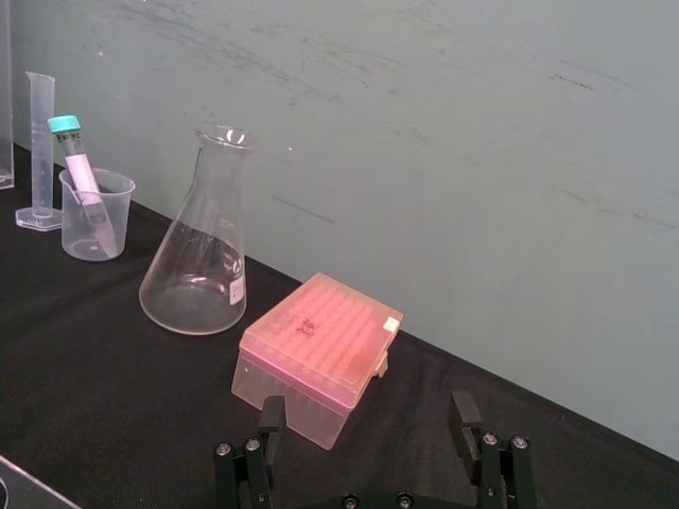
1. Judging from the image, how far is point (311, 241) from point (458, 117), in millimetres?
305 millimeters
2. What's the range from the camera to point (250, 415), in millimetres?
277 millimeters
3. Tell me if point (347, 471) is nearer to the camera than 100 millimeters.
Nope
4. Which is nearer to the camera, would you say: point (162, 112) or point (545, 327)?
Point (545, 327)
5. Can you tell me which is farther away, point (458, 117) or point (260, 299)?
Point (458, 117)
